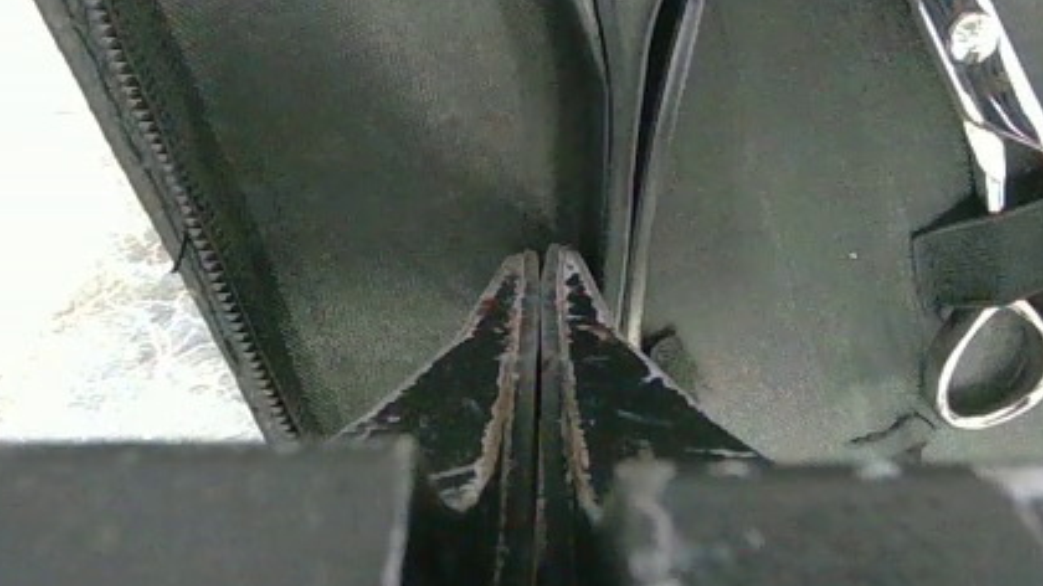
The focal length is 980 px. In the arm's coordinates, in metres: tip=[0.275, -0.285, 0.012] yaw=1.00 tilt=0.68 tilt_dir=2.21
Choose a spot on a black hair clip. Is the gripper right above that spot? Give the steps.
Black hair clip: at (624, 28)
Going straight down, the gripper lands at: (534, 266)
Offset right in the picture ≈ 0.011 m
Offset up in the picture ≈ 0.038 m
Picture right, in the arm's axes = (cos(yaw), sin(yaw)) = (cos(1.00), sin(1.00)) = (0.540, 0.841)
Picture up, in the arm's axes = (-sin(yaw), cos(yaw)) = (-0.841, 0.540)
Move = offset right × picture right + offset up × picture up = 0.011 × (0.540, 0.841) + 0.038 × (-0.841, 0.540) = (-0.026, 0.030) m
Target = tip + move = (0.275, -0.285) + (-0.026, 0.030) = (0.249, -0.255) m
Length of the move = √((-0.026)² + 0.030²) = 0.040 m
Lined up (within 0.02 m)? 0.040 ≥ 0.02, so no
